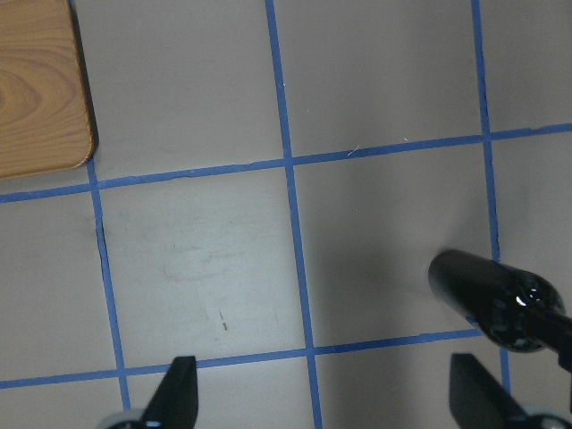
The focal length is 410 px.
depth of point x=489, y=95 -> 0.497 m
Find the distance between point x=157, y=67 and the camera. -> 0.500 m
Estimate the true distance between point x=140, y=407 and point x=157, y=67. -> 0.430 m
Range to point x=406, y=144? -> 0.503 m
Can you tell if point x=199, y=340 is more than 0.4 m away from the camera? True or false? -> True
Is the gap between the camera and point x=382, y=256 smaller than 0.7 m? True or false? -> True
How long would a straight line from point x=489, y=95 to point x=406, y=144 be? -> 0.115 m
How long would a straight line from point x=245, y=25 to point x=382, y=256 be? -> 0.327 m
